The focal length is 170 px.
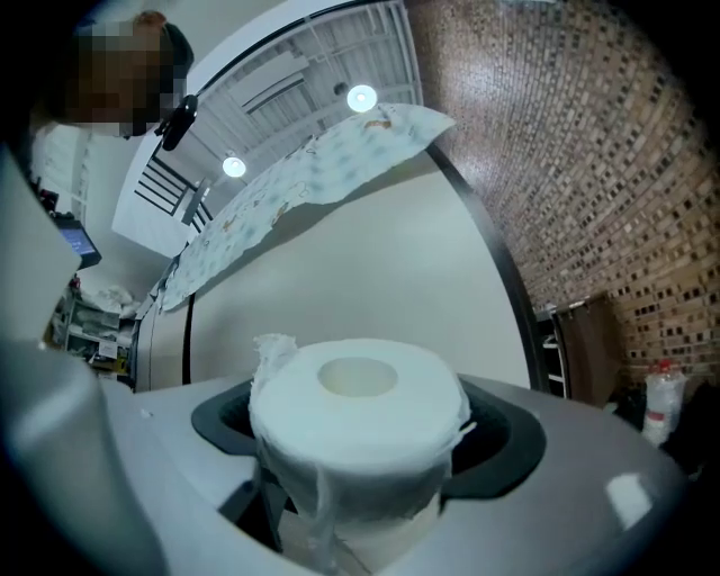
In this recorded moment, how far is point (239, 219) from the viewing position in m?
0.464

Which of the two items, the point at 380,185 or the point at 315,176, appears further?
the point at 315,176

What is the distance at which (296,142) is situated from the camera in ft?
9.410

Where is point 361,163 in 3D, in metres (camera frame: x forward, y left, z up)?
(0.291, 0.000, 0.248)

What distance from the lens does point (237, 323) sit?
329 millimetres

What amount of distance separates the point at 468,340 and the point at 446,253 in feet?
0.352

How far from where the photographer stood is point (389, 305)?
0.210 m

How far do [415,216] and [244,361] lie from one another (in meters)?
0.411

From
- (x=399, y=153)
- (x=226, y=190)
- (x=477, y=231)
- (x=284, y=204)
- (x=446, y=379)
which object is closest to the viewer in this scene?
(x=446, y=379)

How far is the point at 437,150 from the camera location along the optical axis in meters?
0.252

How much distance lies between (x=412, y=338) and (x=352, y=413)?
14.9 centimetres

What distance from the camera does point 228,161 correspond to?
2.619m

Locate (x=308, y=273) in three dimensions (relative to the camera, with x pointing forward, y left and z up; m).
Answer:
(0.279, 0.090, 0.025)

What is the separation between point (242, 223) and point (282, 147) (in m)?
4.000

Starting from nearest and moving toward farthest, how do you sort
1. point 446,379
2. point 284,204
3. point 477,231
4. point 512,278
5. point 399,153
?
point 446,379 < point 512,278 < point 477,231 < point 399,153 < point 284,204

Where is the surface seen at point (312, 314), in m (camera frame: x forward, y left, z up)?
(0.253, 0.076, -0.040)

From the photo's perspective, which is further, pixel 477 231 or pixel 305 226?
pixel 305 226

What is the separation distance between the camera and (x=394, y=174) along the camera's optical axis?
10.60 inches

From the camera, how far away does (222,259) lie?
0.413 m

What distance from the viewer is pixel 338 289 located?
24.7cm

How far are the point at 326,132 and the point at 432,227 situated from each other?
0.523 metres

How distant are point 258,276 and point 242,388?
0.337 metres

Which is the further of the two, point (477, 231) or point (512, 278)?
point (477, 231)
